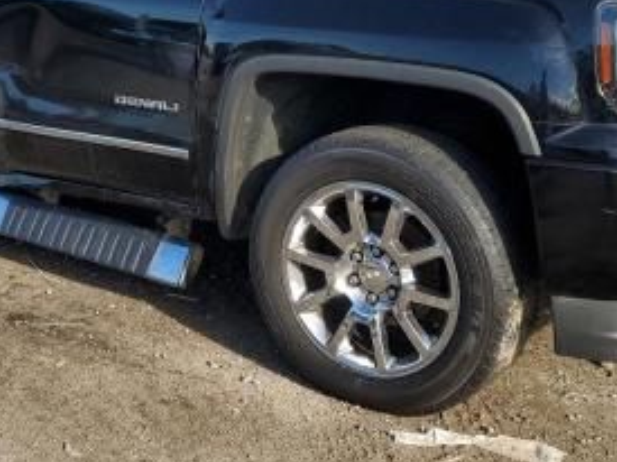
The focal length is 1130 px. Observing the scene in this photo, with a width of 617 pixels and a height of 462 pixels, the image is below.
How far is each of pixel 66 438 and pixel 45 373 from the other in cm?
48

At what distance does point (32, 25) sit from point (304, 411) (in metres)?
1.74

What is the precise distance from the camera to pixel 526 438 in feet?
12.0

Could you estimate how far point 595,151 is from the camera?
311 cm

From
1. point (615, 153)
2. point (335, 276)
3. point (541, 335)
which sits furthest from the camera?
point (541, 335)

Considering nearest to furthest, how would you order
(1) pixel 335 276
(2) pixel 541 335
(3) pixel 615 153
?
(3) pixel 615 153
(1) pixel 335 276
(2) pixel 541 335

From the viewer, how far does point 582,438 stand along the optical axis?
367cm

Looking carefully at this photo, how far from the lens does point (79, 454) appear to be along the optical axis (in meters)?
3.45

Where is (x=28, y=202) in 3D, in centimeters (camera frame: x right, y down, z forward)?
(-114, -11, 453)

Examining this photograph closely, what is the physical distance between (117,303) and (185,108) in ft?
3.63

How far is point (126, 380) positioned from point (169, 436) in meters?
0.43

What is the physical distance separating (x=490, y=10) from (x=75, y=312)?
84.9 inches

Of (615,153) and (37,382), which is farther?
(37,382)

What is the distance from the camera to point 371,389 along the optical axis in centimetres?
367

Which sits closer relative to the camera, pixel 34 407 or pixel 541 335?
pixel 34 407

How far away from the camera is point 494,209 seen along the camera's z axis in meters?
3.41

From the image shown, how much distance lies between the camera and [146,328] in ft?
14.3

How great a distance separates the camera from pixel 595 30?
3066 mm

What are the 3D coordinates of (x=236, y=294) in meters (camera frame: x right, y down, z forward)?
(-0.30, 0.27, 4.79)

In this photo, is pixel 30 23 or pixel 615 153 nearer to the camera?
pixel 615 153

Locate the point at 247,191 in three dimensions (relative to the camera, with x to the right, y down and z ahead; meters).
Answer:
(-0.21, -0.13, 3.87)

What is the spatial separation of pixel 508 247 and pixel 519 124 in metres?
0.41

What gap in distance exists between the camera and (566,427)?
3.73 meters
